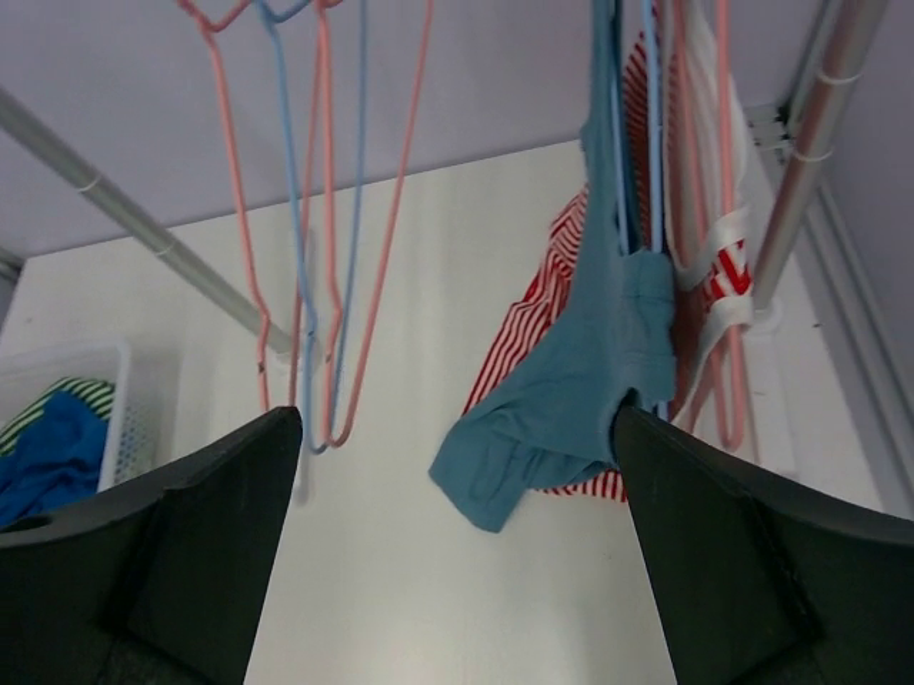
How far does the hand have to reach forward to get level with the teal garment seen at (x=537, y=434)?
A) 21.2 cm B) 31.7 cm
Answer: A
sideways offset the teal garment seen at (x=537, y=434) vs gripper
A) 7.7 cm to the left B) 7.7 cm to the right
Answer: B
